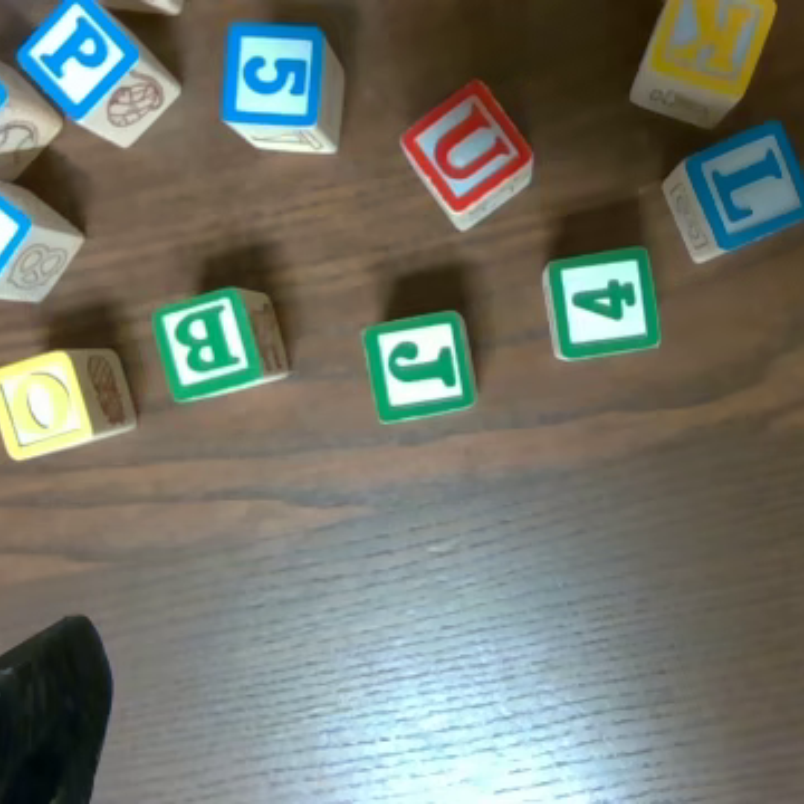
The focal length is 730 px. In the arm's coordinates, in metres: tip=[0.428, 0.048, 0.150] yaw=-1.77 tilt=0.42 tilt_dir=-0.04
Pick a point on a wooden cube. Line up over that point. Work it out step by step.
Wooden cube: at (61, 394)
Spot straight below the gripper: (485, 495)
Offset right in the image ≈ -0.134 m
Offset up in the image ≈ 0.034 m
Image right, in the arm's axes = (cos(yaw), sin(yaw)) = (cos(-1.77), sin(-1.77)) = (-0.198, -0.980)
Image up, in the arm's axes = (-sin(yaw), cos(yaw)) = (0.980, -0.198)
Move = offset right × image right + offset up × image up = -0.134 × (-0.198, -0.980) + 0.034 × (0.980, -0.198) = (0.060, 0.125) m
New position = tip + move = (0.428, 0.048) + (0.060, 0.125) = (0.488, 0.173) m
Distance to move = √(0.060² + 0.125²) = 0.139 m
Lined up to begin with (within 0.02 m)? 0.139 ≥ 0.02, so no
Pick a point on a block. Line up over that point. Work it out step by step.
Block: at (467, 148)
Spot straight below the gripper: (485, 495)
Offset right in the image ≈ -0.005 m
Offset up in the image ≈ 0.108 m
Image right, in the arm's axes = (cos(yaw), sin(yaw)) = (cos(-1.77), sin(-1.77)) = (-0.198, -0.980)
Image up, in the arm's axes = (-sin(yaw), cos(yaw)) = (0.980, -0.198)
Move = offset right × image right + offset up × image up = -0.005 × (-0.198, -0.980) + 0.108 × (0.980, -0.198) = (0.107, -0.016) m
New position = tip + move = (0.428, 0.048) + (0.107, -0.016) = (0.535, 0.032) m
Distance to move = √(0.107² + (-0.016)²) = 0.108 m
Lined up to begin with (within 0.02 m)? 0.108 ≥ 0.02, so no
